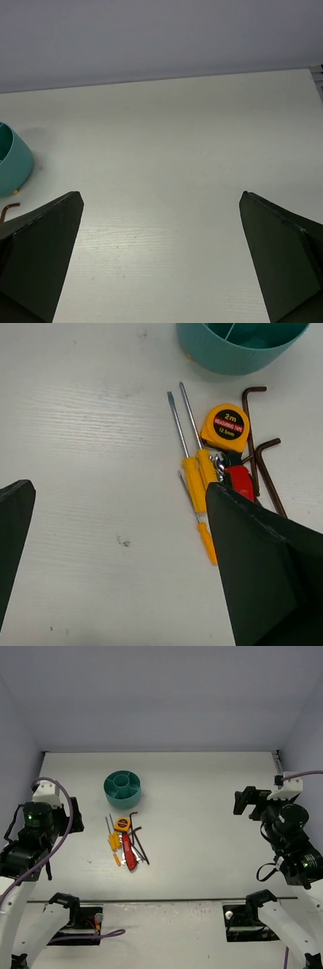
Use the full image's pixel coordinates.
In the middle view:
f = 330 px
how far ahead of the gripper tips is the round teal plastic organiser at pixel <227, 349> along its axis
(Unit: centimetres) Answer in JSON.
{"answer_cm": 22.6}
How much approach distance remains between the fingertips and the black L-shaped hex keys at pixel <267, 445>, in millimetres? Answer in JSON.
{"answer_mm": 188}
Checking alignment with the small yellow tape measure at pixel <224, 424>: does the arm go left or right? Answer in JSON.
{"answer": "right"}
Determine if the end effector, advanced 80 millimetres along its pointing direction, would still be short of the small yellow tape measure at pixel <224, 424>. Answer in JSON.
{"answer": true}
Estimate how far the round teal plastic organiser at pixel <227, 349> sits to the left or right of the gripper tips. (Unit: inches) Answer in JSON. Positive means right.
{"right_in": 4.2}
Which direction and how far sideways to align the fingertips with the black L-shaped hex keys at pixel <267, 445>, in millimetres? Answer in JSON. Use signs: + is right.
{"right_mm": 178}
